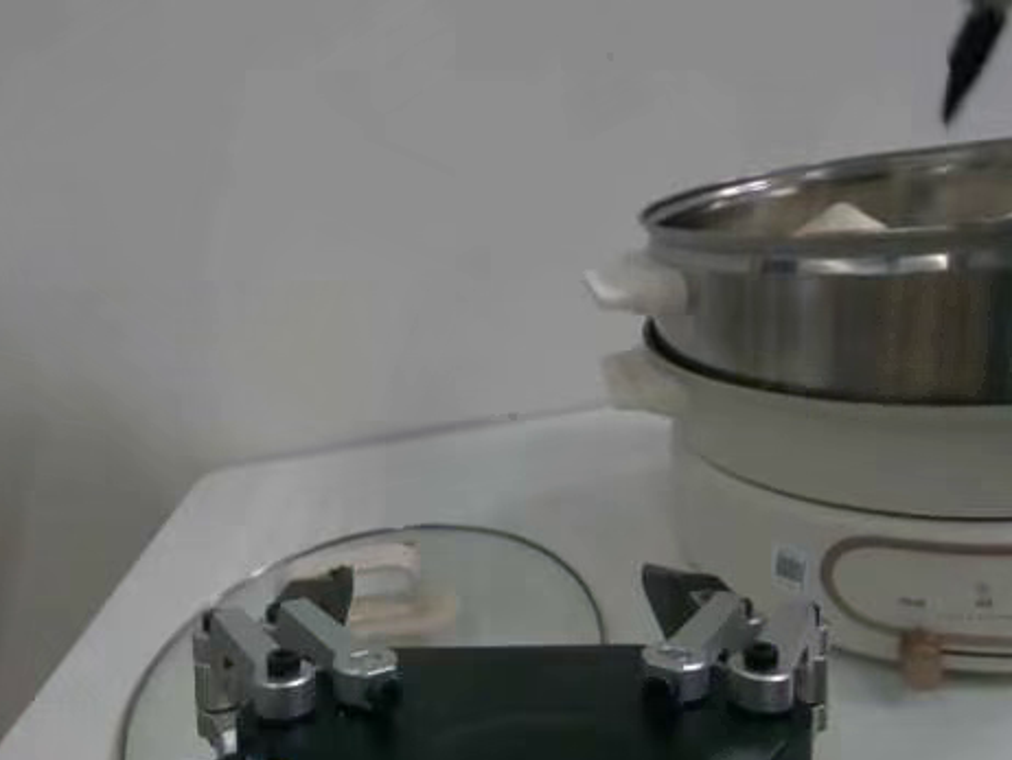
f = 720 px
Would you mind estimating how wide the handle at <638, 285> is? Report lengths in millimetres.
The real-world width of the handle at <638, 285> is close to 57 mm.

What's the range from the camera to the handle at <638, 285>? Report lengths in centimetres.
The handle at <638, 285> lies at roughly 37.3 cm from the camera.

